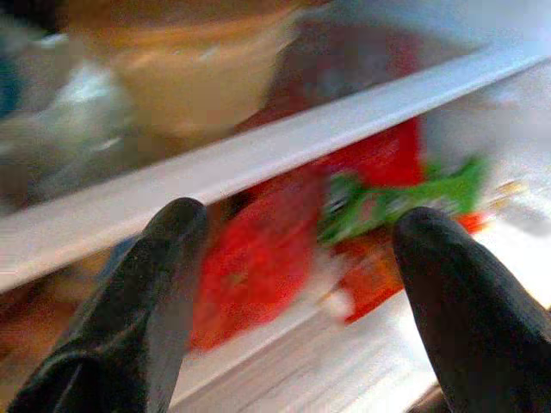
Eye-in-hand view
**Determine whether the point at (360, 159) is located at a distance greater than 600 mm from the camera. (yes/no)**
No.

**How far off is the point at (477, 218) from whoever took this picture?**
421 mm.

**which one is more distant the point at (365, 300) or the point at (286, 221)**
The point at (365, 300).

**Tell me the distance from the viewpoint to the point at (466, 363).**
69 mm.

**How far is the point at (298, 215) from me, looking through this camera?**
302 mm.

